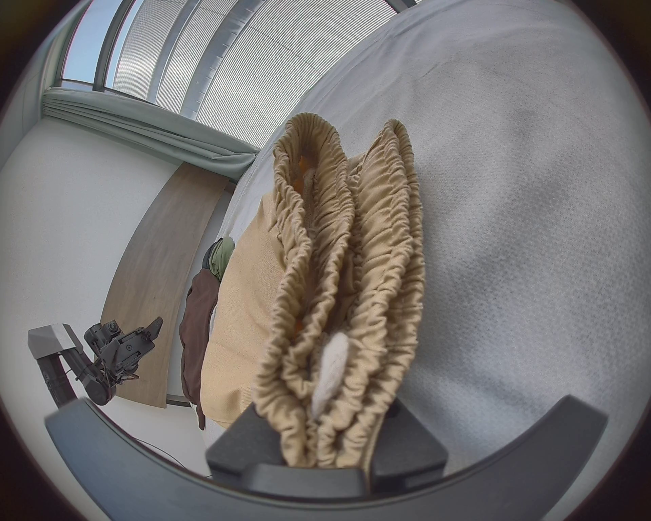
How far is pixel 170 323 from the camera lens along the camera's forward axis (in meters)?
0.648

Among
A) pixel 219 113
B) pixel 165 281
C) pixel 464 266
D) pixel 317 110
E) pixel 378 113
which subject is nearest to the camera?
pixel 464 266

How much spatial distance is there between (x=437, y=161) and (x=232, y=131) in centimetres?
137.6

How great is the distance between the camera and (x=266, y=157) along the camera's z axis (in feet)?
1.798

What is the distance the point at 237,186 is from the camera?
3.772 feet

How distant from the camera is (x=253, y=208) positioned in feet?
1.249

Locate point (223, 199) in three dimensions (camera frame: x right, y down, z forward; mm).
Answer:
(-728, -436, 1113)

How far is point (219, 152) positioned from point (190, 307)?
1.079 meters

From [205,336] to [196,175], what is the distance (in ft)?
4.039

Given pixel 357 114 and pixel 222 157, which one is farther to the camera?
pixel 222 157

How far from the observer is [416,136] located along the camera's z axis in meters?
0.085

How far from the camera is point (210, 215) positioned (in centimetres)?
100.5

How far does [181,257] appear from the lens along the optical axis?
0.801 meters

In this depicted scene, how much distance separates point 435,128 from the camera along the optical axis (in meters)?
0.074

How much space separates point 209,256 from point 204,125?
3.320 feet

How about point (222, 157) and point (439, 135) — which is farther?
point (222, 157)

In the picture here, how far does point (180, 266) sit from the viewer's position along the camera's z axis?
0.784m

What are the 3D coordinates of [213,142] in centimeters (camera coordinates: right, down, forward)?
(-74.9, -79.1, 91.2)

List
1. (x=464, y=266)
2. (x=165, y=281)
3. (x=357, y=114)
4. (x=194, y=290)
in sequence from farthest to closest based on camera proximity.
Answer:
(x=165, y=281) → (x=194, y=290) → (x=357, y=114) → (x=464, y=266)

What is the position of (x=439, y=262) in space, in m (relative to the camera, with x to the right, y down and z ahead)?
(0.044, 0.001, 0.060)

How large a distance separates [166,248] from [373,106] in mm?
1110

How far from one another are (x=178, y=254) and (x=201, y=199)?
0.434 m
